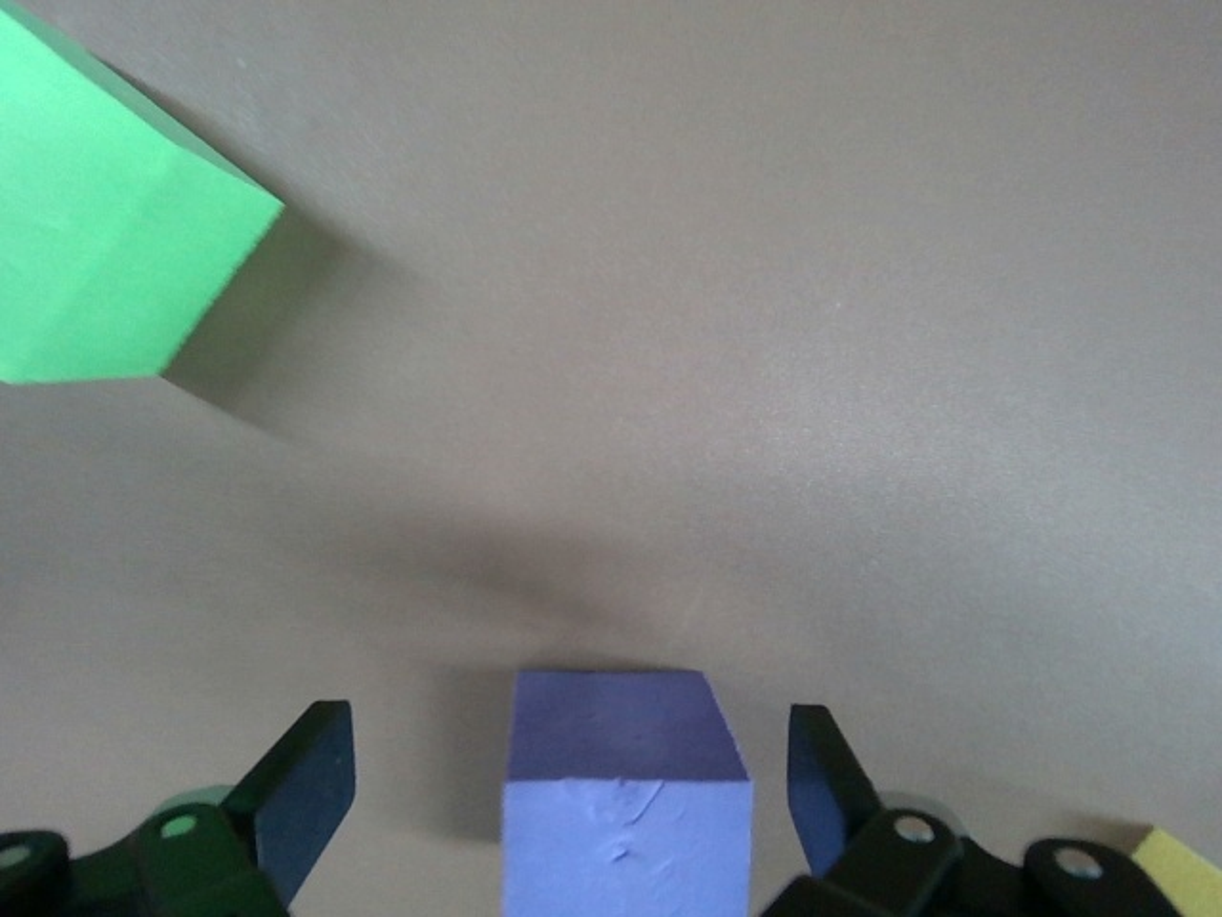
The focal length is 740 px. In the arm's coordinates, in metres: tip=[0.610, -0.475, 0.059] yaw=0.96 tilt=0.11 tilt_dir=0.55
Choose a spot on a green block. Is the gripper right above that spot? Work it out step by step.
Green block: at (96, 218)
Going straight down, the gripper lands at: (562, 643)
Gap right in the image ≈ -0.089 m
Gap up in the image ≈ 0.115 m
Image right, in the arm's axes = (cos(yaw), sin(yaw)) = (cos(0.96), sin(0.96)) = (0.574, 0.819)
Image up, in the arm's axes = (-sin(yaw), cos(yaw)) = (-0.819, 0.574)
Move = gap right × image right + gap up × image up = -0.089 × (0.574, 0.819) + 0.115 × (-0.819, 0.574) = (-0.145, -0.007) m
Goal = tip + move = (0.610, -0.475) + (-0.145, -0.007) = (0.465, -0.482) m
Distance to move = √((-0.145)² + (-0.007)²) = 0.145 m
Lined up (within 0.02 m)? 0.145 ≥ 0.02, so no
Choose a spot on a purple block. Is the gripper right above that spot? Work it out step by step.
Purple block: at (629, 791)
Going straight down, the gripper lands at: (562, 643)
Gap right in the image ≈ 0.013 m
Gap up in the image ≈ -0.014 m
Image right, in the arm's axes = (cos(yaw), sin(yaw)) = (cos(0.96), sin(0.96)) = (0.574, 0.819)
Image up, in the arm's axes = (-sin(yaw), cos(yaw)) = (-0.819, 0.574)
Move = gap right × image right + gap up × image up = 0.013 × (0.574, 0.819) + (-0.014) × (-0.819, 0.574) = (0.019, 0.003) m
Goal = tip + move = (0.610, -0.475) + (0.019, 0.003) = (0.629, -0.472) m
Distance to move = √(0.019² + 0.003²) = 0.019 m
Lined up (within 0.02 m)? 0.019 < 0.02, so yes
